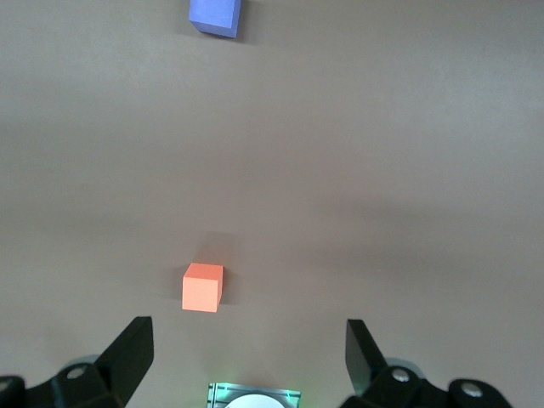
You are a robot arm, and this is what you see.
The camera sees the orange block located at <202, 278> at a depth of 56 centimetres.
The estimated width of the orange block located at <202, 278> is 6 centimetres.
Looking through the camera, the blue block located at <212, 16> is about 45 centimetres away.
